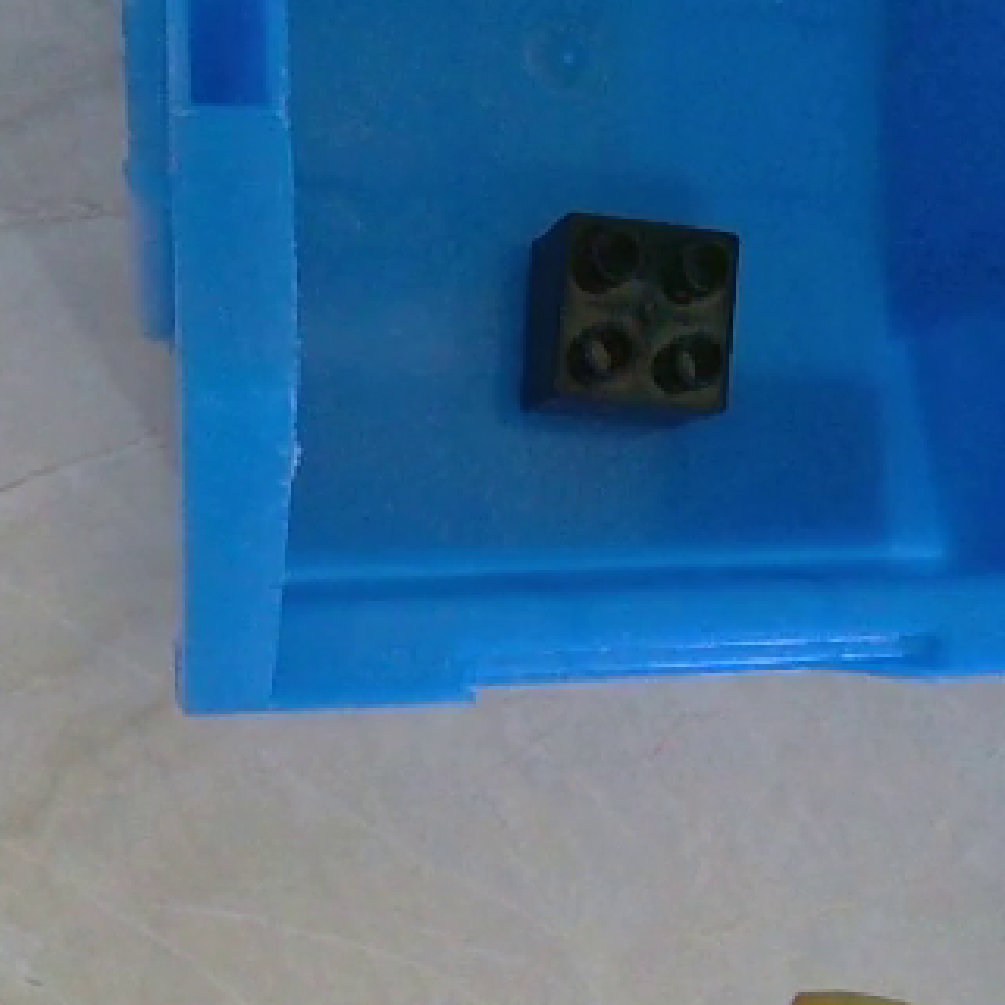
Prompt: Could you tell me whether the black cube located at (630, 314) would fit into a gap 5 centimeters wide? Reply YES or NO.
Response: YES

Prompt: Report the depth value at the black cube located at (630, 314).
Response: 21.0 centimeters

